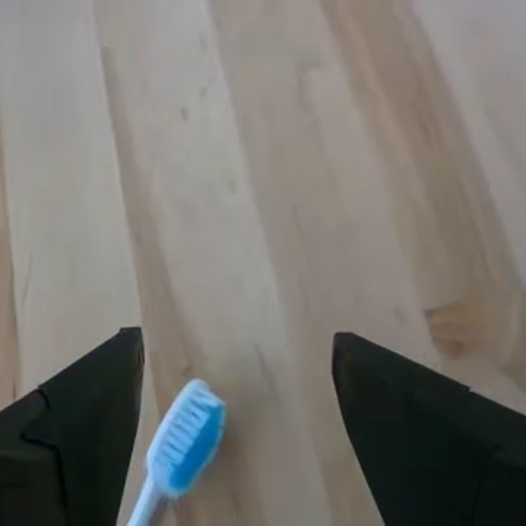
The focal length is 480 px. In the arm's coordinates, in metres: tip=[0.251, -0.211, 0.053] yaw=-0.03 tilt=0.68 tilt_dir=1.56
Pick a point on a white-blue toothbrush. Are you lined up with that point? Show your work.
White-blue toothbrush: at (180, 439)
Going straight down, the gripper lands at: (229, 374)
Gap right in the image: about -0.015 m
Gap up in the image: about -0.019 m
Image right, in the arm's axes = (cos(yaw), sin(yaw)) = (cos(-0.03), sin(-0.03)) = (1.000, -0.030)
Image up, in the arm's axes = (-sin(yaw), cos(yaw)) = (0.030, 1.000)
Move = gap right * image right + gap up * image up = -0.015 * (1.000, -0.030) + (-0.019) * (0.030, 1.000) = (-0.016, -0.019) m
Goal = tip + move = (0.251, -0.211) + (-0.016, -0.019) = (0.235, -0.230) m
Distance to move = sqrt((-0.016)^2 + (-0.019)^2) = 0.025 m
Lined up (within 0.02 m)? 0.025 >= 0.02, so no
